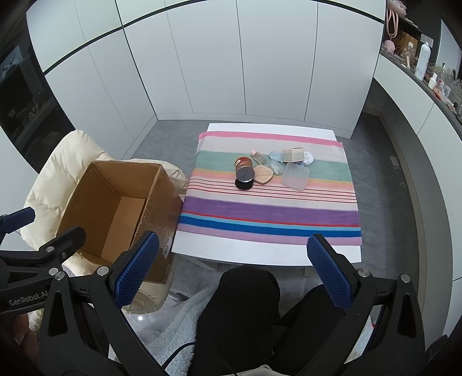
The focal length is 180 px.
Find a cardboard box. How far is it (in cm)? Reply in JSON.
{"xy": [119, 200], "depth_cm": 60.9}
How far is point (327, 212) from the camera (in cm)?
47.7
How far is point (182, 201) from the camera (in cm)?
54.7
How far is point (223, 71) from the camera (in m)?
1.09
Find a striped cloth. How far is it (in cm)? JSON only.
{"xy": [268, 213], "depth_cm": 49.9}
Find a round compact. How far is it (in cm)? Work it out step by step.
Pixel: (242, 186)
Edges: (235, 184), (252, 185)
Size in the image = sqrt((252 - 235)^2 + (185 - 184)^2) = 17 px
Real size ≈ 5.5 cm
Depth = focal length * real size / size in the image = 180 * 5.5 / 17 = 58.2 cm
